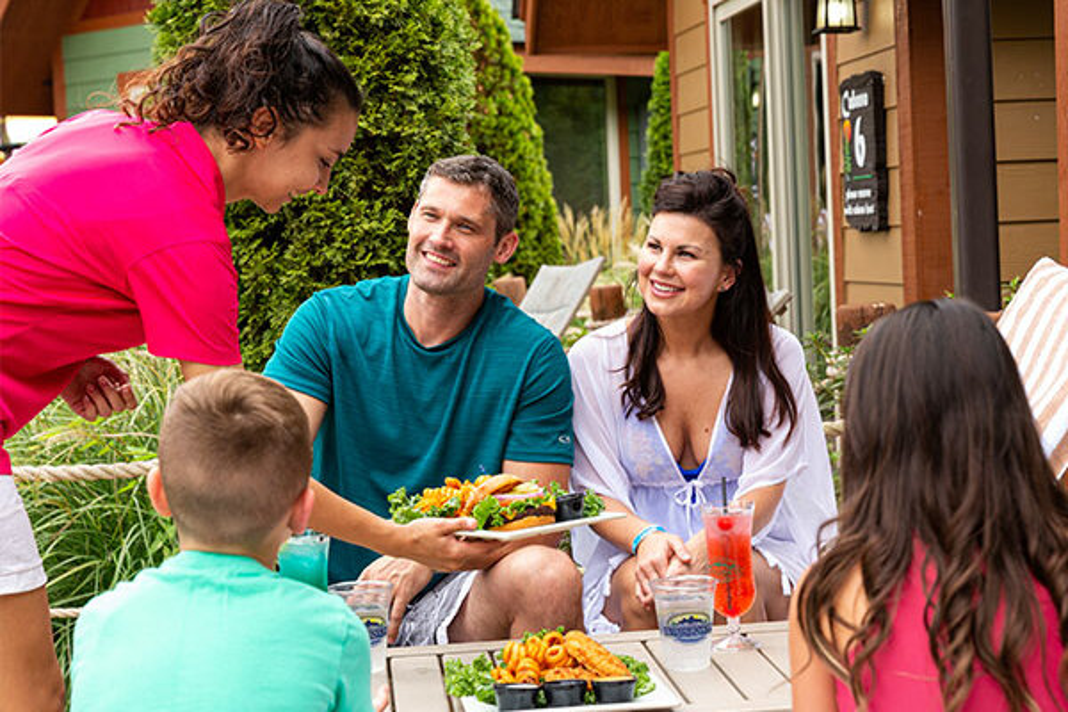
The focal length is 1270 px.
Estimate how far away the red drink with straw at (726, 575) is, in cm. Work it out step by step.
Edges: (730, 503), (734, 651)
Real size ≈ 27.5 cm
Size in pixels = √((734 - 730)² + (651 - 503)²) = 148 px
Depth = focal length · real size / size in pixels = 1270 · 27.5 / 148 = 236.0 cm
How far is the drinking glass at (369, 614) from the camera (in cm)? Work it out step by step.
Edges: (337, 583), (383, 672)
Real size ≈ 17.2 cm
Size in pixels = √((383 - 337)² + (672 - 583)²) = 100 px
Depth = focal length · real size / size in pixels = 1270 · 17.2 / 100 = 218.4 cm
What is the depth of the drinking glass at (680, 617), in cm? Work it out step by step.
Edges: (684, 575), (684, 672)
Real size ≈ 17.0 cm
Size in pixels = 672 - 575 = 97 px
Depth = focal length · real size / size in pixels = 1270 · 17.0 / 97 = 222.6 cm
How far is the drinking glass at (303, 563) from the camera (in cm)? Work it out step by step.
Edges: (310, 530), (310, 586)
Real size ≈ 9.9 cm
Size in pixels = 586 - 530 = 56 px
Depth = focal length · real size / size in pixels = 1270 · 9.9 / 56 = 224.5 cm
